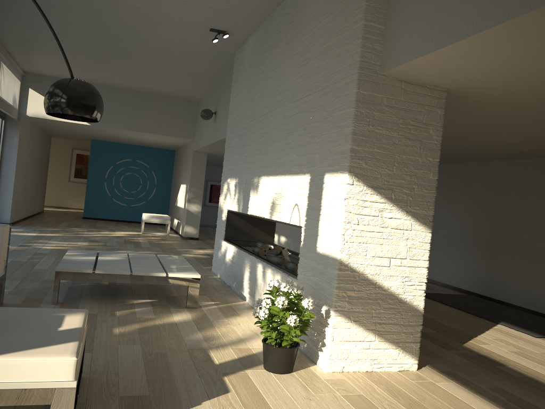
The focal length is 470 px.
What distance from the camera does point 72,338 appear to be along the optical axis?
2049 mm

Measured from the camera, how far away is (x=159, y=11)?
5.36 m

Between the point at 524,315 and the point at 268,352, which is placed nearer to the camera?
the point at 268,352

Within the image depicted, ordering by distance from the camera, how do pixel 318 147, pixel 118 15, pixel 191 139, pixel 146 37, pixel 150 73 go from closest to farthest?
pixel 318 147
pixel 118 15
pixel 146 37
pixel 150 73
pixel 191 139

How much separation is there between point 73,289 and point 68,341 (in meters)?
2.75

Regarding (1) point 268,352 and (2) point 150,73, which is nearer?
(1) point 268,352

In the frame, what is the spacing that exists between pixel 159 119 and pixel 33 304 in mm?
6791

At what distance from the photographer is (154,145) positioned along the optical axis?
12696mm

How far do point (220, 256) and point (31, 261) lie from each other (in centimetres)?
231

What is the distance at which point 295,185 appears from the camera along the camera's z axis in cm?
386

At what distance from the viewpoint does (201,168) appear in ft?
34.3

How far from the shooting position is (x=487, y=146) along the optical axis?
5497 millimetres

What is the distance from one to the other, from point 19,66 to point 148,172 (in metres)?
5.05

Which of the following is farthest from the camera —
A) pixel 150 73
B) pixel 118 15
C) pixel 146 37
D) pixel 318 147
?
pixel 150 73

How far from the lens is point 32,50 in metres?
7.64

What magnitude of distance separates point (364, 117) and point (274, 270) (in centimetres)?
168

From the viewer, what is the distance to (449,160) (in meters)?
7.15

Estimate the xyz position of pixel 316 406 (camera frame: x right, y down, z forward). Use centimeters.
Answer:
(23, 110, 249)

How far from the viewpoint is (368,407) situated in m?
2.55

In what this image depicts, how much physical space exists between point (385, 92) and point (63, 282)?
3684 millimetres

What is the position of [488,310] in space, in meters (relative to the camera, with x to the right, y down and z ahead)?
(2.61, 1.36, 5.70)

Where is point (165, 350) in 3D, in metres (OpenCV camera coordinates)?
(-0.70, 1.00, 3.11)

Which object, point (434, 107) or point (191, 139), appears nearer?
point (434, 107)
